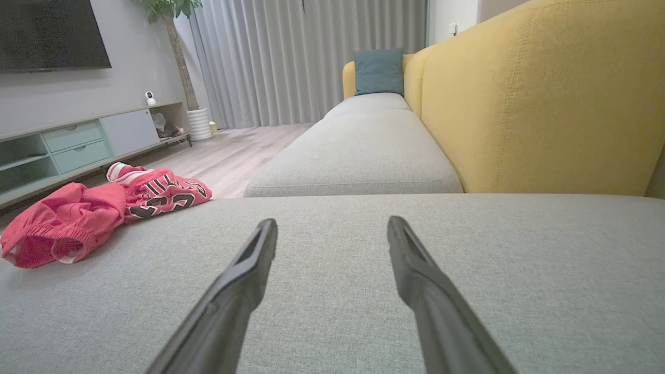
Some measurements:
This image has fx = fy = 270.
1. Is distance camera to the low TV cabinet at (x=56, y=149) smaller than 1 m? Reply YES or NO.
NO
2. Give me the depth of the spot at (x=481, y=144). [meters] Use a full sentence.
In camera coordinates, the spot at (x=481, y=144) has a depth of 0.583 m.
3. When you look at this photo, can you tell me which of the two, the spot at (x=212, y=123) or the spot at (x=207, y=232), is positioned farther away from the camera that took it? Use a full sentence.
Looking at the spot at (x=212, y=123) and the spot at (x=207, y=232), the one further back is the spot at (x=212, y=123).
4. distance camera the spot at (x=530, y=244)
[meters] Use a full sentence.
The camera is separated from the spot at (x=530, y=244) by 0.291 m.
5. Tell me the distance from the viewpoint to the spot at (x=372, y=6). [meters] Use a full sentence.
Judging by eye, the spot at (x=372, y=6) is 3.321 m from the camera.
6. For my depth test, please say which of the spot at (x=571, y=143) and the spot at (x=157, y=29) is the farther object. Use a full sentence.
Checking the spot at (x=571, y=143) against the spot at (x=157, y=29), the farther from the camera turns out to be the spot at (x=157, y=29).
